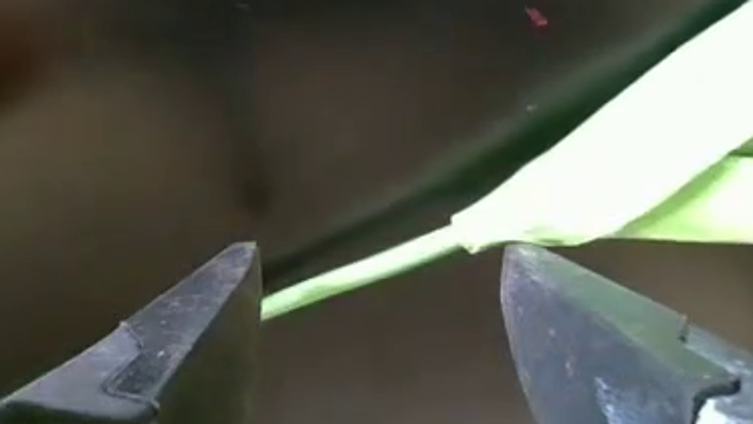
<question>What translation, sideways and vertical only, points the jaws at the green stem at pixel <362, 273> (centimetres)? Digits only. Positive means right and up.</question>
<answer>[-0.5, -1.1]</answer>
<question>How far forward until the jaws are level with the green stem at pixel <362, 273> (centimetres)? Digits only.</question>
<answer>1.8</answer>
